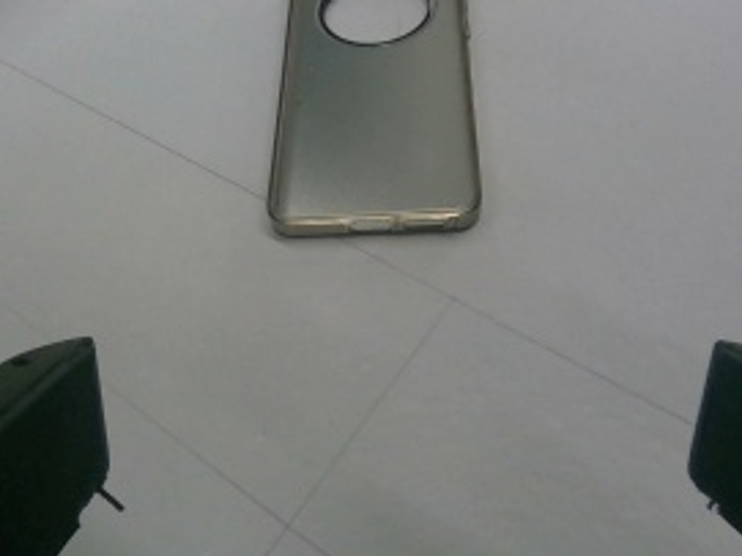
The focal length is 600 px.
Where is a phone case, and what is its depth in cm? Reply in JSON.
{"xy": [376, 152], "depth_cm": 23.9}
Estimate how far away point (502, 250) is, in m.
0.214
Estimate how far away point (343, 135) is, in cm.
24.5
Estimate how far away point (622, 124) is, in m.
0.233
